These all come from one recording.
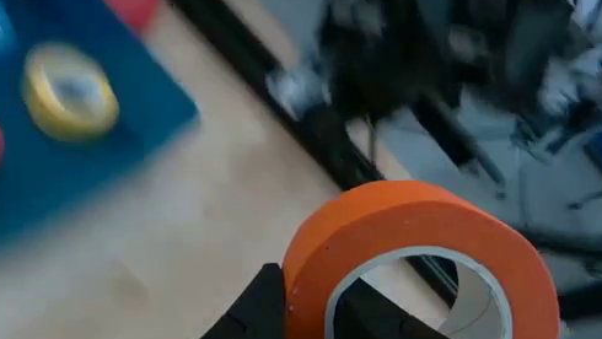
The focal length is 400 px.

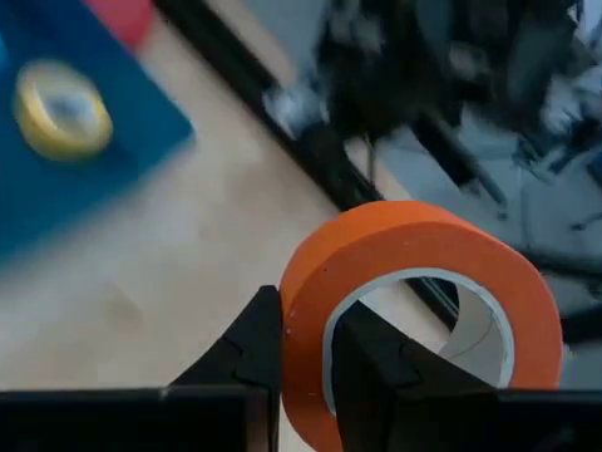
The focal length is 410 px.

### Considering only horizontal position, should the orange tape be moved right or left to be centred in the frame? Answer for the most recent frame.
left

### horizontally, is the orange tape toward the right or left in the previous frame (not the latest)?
right

